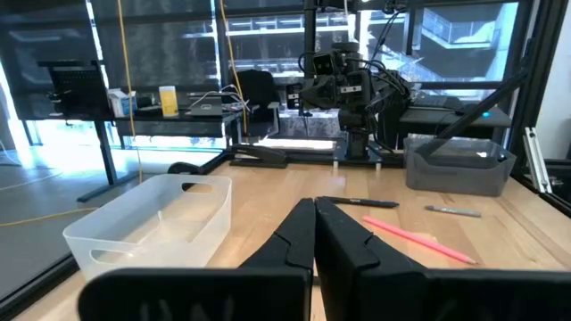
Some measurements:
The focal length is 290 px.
Aim at the pink pencil at pixel x=439, y=248 image vertical direction: Down
the pink pencil at pixel x=439, y=248 left-right offset: 20.3 centimeters right
measured depth of the pink pencil at pixel x=439, y=248: 40.7 centimeters
